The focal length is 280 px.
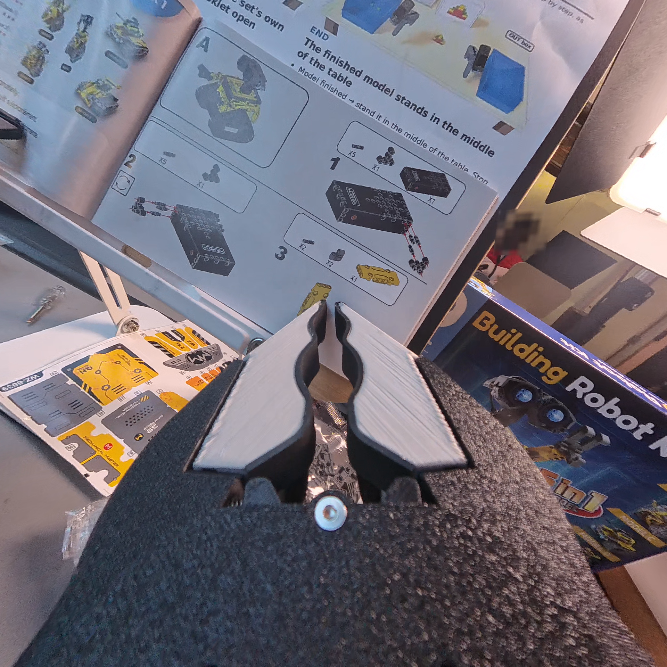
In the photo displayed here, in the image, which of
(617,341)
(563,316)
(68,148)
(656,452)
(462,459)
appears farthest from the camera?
(617,341)

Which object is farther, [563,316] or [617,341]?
[617,341]

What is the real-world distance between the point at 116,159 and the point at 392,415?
19.2 centimetres

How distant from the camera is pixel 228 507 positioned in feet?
0.172

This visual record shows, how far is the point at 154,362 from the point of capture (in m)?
0.287

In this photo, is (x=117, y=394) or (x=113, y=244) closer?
(x=113, y=244)

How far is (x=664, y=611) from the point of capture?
28.2 cm

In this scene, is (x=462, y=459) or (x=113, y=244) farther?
(x=113, y=244)

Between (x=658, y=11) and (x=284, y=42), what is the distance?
0.280m

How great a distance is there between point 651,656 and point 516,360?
0.977ft

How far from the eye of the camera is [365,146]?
152 millimetres

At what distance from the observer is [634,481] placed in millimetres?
245

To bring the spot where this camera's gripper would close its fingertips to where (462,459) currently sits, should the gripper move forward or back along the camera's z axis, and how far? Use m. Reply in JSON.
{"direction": "back", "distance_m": 0.088}

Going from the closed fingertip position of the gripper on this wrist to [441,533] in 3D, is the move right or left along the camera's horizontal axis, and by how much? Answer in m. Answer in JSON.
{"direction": "right", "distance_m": 0.019}

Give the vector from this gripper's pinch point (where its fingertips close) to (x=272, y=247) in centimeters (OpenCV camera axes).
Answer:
(-3.4, -3.3, 0.1)

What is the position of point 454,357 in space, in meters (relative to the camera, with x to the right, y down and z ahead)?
(0.127, 0.026, 0.293)

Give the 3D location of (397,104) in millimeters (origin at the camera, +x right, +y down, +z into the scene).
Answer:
(35, -125, 153)

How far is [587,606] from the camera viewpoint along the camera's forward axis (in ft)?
0.145

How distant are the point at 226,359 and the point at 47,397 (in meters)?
0.156

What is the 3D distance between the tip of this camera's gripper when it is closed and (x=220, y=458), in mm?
101

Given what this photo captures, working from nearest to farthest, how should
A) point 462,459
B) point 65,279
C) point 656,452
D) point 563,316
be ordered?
point 462,459 < point 656,452 < point 65,279 < point 563,316

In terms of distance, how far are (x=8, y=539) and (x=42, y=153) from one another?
0.726 ft

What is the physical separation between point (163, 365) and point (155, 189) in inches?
7.66

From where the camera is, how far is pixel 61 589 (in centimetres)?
16.0

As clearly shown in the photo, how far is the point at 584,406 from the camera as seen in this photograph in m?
0.250

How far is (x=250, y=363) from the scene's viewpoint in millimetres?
94

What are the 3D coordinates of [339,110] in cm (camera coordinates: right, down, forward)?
(0.3, -12.0, 15.1)
